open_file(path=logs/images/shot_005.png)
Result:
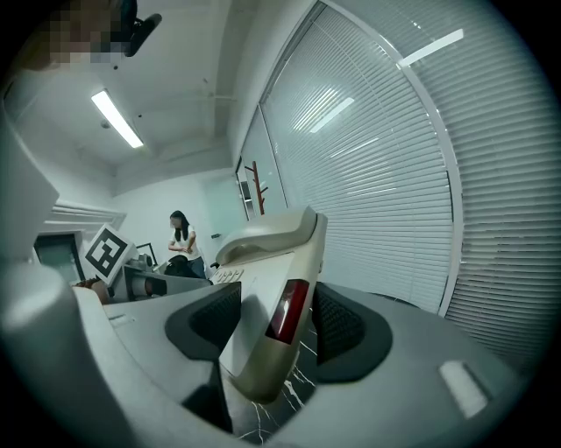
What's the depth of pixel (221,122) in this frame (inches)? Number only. 93.1
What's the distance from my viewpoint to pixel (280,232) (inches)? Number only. 4.1
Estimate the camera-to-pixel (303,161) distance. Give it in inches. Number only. 34.0
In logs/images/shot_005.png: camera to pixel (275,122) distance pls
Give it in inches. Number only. 39.3
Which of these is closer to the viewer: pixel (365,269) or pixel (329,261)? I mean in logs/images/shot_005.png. pixel (365,269)
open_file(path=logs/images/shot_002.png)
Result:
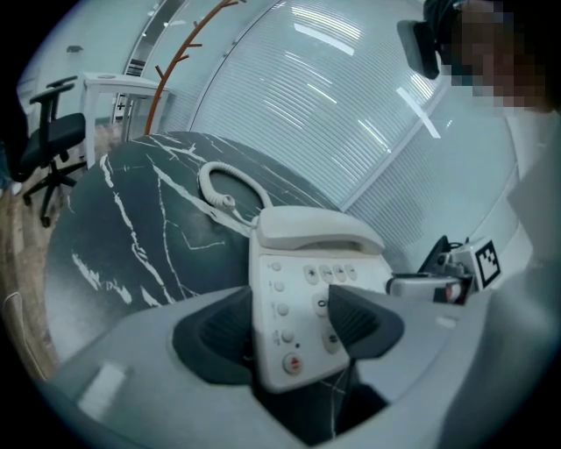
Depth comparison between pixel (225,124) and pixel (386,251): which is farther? pixel (386,251)
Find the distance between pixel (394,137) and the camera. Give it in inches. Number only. 19.0
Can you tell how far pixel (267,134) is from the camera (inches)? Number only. 23.9
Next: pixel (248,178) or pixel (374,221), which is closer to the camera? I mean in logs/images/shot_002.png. pixel (248,178)
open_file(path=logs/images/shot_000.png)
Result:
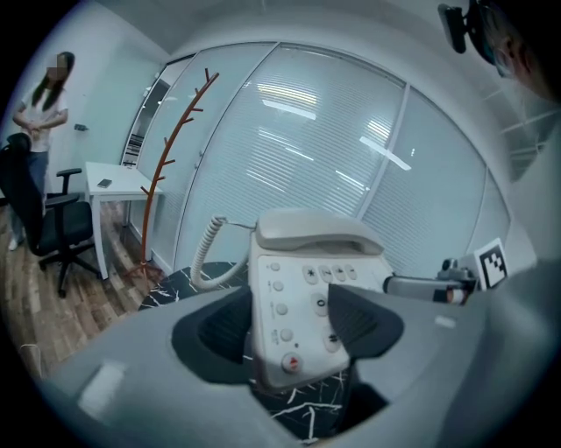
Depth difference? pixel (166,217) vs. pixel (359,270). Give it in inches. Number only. 31.0
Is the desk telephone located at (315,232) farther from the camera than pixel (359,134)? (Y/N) N.
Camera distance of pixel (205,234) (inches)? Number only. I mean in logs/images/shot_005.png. 106.2
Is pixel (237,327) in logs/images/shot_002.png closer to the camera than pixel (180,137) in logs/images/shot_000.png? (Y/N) Y.
